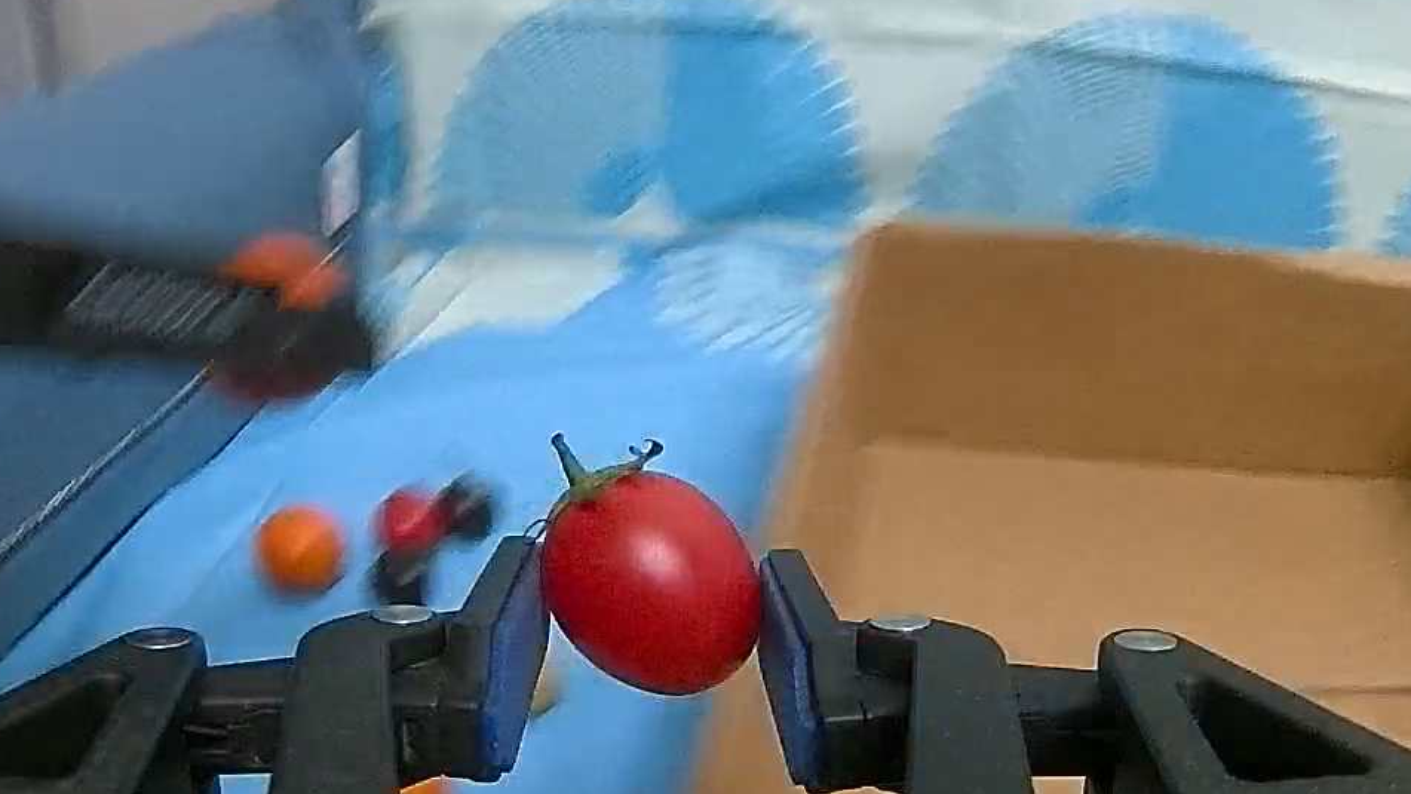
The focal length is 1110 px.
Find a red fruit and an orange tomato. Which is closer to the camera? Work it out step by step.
Red fruit: at (652, 583), depth ≈ 13.0 cm
Orange tomato: at (297, 549), depth ≈ 43.8 cm
Depths: 13.0 < 43.8
Answer: red fruit
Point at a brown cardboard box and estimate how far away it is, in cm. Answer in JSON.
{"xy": [1352, 477], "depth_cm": 41.8}
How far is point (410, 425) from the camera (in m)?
0.55
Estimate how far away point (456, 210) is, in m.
0.72
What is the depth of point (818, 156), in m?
0.66
